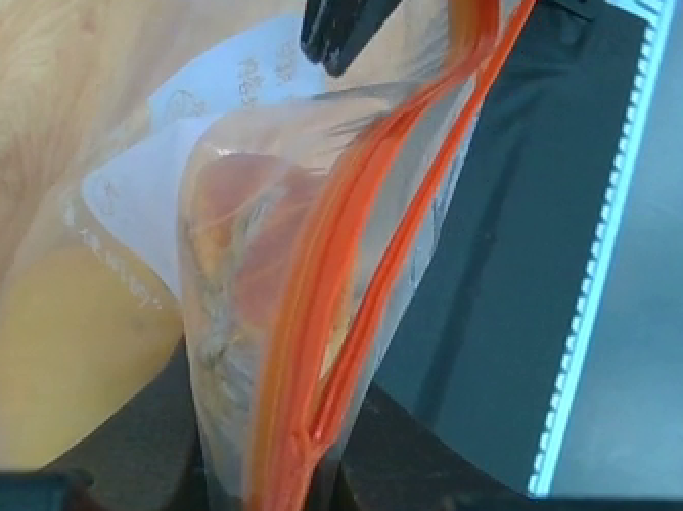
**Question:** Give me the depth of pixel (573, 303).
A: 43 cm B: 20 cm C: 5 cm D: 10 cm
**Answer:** A

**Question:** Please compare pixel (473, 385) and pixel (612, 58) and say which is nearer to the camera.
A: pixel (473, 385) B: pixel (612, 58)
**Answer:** A

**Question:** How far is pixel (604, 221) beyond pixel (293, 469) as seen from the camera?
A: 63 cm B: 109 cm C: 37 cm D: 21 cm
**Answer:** C

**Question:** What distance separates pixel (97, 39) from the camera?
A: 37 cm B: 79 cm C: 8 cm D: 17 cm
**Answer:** A

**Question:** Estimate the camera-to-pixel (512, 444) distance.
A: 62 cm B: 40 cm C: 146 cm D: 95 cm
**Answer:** B

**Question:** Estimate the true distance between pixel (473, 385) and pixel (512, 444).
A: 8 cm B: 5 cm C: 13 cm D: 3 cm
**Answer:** D

